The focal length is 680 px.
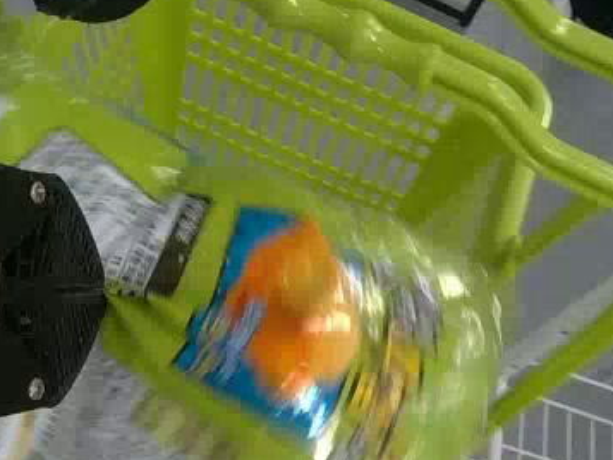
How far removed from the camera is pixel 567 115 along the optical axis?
1928mm

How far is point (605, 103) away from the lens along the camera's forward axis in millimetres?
1982

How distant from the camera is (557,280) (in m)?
1.655

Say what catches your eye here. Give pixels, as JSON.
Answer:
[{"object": "glossy green snack bag", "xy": [282, 318]}]

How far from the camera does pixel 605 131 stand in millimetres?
1928

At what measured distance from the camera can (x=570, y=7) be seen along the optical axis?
215.4 cm

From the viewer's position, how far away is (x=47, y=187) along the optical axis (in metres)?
0.153

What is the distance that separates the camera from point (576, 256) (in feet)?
5.595
